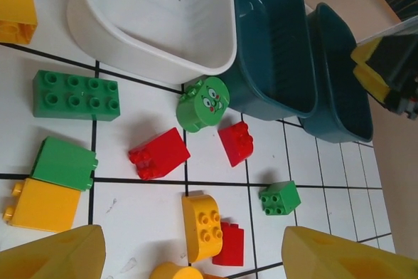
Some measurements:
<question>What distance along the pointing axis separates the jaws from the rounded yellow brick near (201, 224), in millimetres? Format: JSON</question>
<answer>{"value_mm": 134}</answer>
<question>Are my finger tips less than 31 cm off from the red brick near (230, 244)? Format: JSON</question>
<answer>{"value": true}</answer>
